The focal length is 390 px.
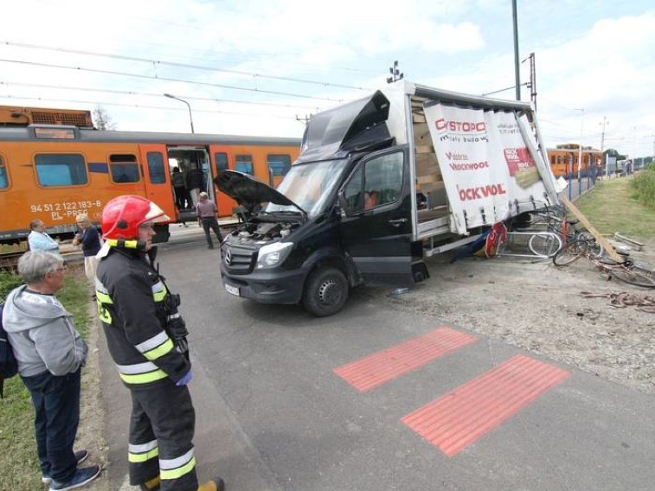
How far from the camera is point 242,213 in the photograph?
685 centimetres

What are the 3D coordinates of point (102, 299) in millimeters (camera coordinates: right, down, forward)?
(-1182, 284, 2095)

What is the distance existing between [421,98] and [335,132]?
1.51 meters

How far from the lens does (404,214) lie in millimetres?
5668

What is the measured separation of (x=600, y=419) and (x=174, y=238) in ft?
48.2

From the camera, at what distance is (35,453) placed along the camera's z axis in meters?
3.03

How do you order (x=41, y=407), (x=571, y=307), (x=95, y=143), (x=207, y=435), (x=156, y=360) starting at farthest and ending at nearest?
(x=95, y=143)
(x=571, y=307)
(x=207, y=435)
(x=41, y=407)
(x=156, y=360)

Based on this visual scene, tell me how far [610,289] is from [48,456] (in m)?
6.94

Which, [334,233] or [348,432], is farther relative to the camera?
[334,233]

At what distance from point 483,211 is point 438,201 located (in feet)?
3.24

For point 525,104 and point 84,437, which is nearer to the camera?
point 84,437

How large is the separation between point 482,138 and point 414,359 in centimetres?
490

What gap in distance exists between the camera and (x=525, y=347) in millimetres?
4109

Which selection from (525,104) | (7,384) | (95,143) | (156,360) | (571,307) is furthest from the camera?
(95,143)

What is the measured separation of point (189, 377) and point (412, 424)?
1748 millimetres

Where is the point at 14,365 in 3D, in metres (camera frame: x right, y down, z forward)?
(-1.88, 0.72, 2.42)

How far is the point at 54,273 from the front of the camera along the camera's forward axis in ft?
7.91

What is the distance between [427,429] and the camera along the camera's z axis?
9.58ft

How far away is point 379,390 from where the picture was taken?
350 cm

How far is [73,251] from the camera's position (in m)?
13.7

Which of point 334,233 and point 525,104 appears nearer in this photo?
point 334,233

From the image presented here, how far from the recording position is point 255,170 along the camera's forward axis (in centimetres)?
1459

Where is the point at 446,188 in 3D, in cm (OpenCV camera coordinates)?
(199, -96, 639)
